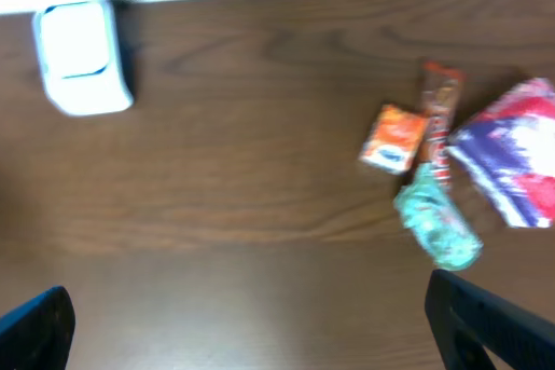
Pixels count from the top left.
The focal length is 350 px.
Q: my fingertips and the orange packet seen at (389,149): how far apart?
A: 14.9 inches
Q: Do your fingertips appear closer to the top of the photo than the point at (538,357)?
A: yes
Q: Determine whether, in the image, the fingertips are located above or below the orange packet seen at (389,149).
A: below
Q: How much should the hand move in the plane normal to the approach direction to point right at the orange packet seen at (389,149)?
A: 7.0 inches right, then 2.7 inches down
